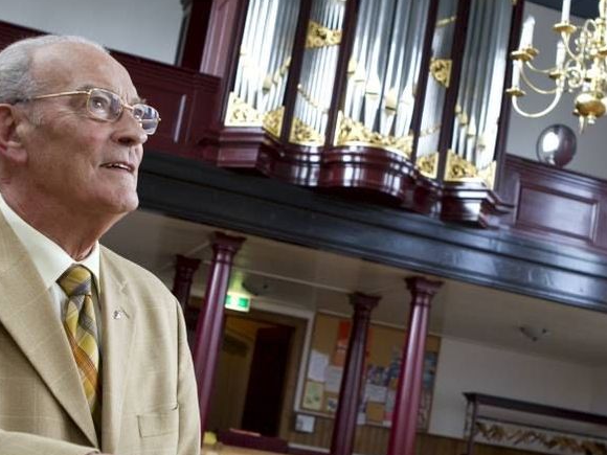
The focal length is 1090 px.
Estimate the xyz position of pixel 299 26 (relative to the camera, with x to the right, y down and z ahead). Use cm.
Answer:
(-3, -168, 912)

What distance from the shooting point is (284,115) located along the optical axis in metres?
8.93

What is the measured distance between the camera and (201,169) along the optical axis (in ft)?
29.0

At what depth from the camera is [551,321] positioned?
37.8 ft

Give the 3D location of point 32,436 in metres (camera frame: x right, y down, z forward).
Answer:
(-0.32, 0.25, 1.31)

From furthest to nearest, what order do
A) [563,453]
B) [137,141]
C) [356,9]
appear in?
1. [563,453]
2. [356,9]
3. [137,141]

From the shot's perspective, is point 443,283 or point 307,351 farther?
point 307,351

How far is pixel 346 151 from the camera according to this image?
8782 millimetres

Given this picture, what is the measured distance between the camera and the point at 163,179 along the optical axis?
8765 mm

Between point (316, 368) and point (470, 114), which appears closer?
point (470, 114)

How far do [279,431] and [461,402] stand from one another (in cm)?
249

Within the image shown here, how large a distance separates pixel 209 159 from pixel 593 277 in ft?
12.3

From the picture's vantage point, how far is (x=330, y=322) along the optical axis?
44.7ft

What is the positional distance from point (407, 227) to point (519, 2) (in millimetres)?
2439

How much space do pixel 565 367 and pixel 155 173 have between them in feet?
26.1

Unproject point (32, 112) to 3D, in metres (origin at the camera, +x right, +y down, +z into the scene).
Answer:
(-0.46, -0.20, 1.88)

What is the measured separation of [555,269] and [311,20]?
313 cm

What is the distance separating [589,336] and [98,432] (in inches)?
434

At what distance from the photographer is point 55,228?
1.87 metres

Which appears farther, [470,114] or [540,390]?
[540,390]

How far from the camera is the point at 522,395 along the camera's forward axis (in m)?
14.4

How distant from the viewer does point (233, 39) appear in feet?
29.4

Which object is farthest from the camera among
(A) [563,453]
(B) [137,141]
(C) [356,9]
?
(A) [563,453]
